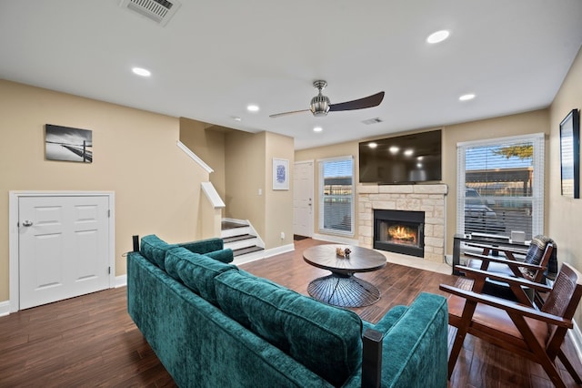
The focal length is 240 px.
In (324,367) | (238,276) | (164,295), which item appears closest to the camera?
(324,367)

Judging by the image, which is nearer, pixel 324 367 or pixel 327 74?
pixel 324 367

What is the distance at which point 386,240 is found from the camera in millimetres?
5328

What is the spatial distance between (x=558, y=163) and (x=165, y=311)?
14.5 ft

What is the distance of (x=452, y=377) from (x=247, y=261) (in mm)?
3386

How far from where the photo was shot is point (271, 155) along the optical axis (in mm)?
4945

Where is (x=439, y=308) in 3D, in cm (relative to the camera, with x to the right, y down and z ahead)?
(78, 60, 125)

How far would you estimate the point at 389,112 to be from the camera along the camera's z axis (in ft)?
12.3

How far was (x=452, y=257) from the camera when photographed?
4281 millimetres

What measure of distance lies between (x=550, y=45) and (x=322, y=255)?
2.93 metres

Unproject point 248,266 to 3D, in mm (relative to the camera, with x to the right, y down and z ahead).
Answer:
(-755, 1291, 4270)

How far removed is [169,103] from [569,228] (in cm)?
491

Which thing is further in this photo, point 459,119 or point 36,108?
point 459,119

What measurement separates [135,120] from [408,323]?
163 inches

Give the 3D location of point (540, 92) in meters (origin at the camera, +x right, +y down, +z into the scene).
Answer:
(3.09, -1.26, 2.96)

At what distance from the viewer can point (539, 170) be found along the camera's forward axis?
357 centimetres

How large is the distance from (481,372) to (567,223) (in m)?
1.92

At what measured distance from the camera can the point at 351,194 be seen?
5992mm

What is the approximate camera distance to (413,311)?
4.00 feet

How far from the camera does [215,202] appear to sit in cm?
403

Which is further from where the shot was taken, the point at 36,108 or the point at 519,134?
the point at 519,134

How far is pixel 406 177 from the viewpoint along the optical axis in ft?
15.9

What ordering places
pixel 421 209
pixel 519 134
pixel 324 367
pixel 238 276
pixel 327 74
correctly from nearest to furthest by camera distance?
pixel 324 367
pixel 238 276
pixel 327 74
pixel 519 134
pixel 421 209
